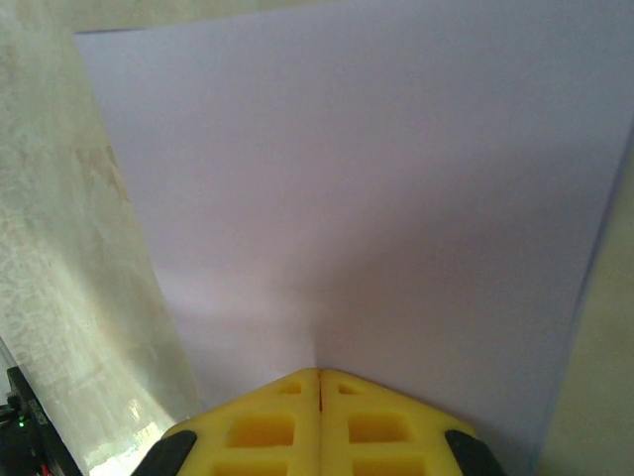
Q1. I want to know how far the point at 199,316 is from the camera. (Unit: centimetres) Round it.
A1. 13 centimetres from the camera.

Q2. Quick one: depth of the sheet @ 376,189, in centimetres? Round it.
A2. I'd say 7 centimetres.

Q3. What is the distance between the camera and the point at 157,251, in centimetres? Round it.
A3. Its depth is about 14 centimetres.

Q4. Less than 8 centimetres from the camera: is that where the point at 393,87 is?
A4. Yes

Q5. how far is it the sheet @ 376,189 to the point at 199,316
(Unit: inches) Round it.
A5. Roughly 3 inches.

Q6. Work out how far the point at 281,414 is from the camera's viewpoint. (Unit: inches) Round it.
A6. Around 3 inches.

